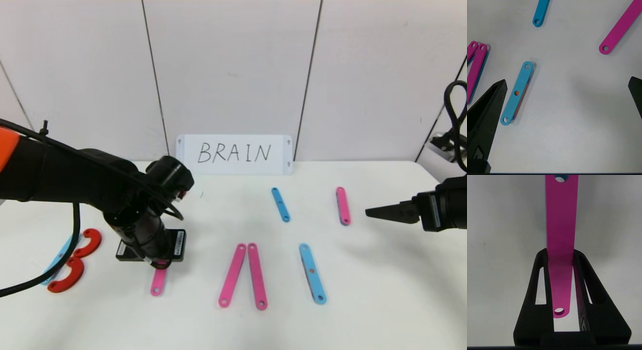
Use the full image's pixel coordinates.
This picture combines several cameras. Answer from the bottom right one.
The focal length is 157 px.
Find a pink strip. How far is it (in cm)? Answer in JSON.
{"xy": [560, 224], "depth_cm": 10.2}
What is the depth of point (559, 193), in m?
0.092
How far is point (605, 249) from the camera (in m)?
0.141
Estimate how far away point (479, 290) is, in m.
0.159
